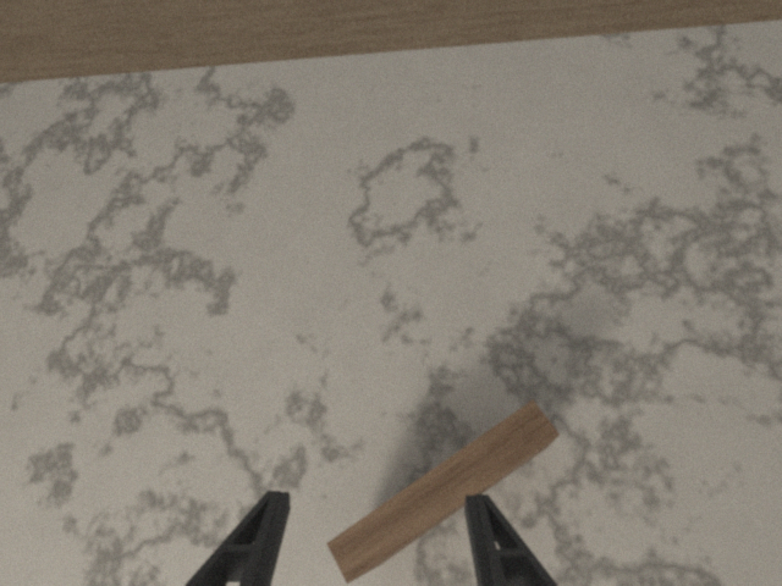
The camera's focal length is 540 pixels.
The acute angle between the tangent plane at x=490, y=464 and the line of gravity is 90 degrees.
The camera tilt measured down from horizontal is 67 degrees.
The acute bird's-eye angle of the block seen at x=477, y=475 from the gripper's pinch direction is 33 degrees.
